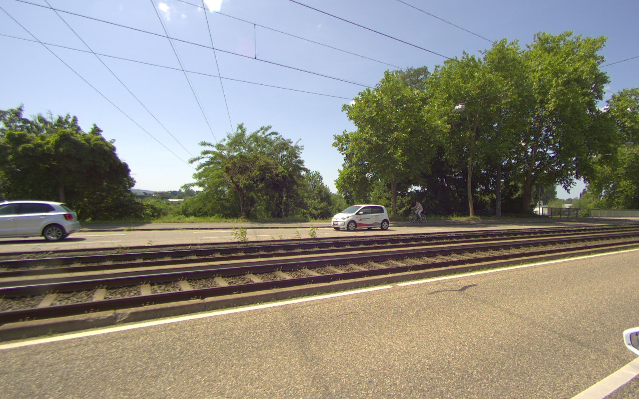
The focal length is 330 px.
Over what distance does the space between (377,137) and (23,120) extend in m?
22.4

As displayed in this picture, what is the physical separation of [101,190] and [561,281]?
3127 centimetres

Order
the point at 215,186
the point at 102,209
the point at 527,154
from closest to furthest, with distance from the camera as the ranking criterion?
1. the point at 102,209
2. the point at 215,186
3. the point at 527,154

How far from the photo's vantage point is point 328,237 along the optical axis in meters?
12.6

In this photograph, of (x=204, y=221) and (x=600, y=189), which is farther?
(x=600, y=189)

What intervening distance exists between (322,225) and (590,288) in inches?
599

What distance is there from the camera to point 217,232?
1463 cm

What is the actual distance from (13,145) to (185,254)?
612 inches

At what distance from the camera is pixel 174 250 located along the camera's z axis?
9.23 metres

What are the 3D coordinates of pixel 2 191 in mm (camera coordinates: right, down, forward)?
(-18241, -554, 18691)

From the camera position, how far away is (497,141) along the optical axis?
100 ft

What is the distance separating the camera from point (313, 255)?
8.69 metres

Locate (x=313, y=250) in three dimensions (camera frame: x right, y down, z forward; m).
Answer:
(-0.26, 1.40, 9.76)

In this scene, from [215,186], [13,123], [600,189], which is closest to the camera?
[13,123]

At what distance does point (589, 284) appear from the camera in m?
5.92

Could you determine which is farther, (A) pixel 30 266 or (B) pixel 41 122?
(B) pixel 41 122

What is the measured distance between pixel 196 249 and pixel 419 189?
35379 mm

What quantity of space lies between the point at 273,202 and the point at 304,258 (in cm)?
3086

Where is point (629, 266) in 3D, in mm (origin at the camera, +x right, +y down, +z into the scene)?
(7168, 1452, 7632)

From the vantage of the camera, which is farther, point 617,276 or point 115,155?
point 115,155

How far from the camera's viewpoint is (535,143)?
38.6 metres

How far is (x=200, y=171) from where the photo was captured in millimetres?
34576

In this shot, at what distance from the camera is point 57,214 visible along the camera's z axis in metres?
12.0
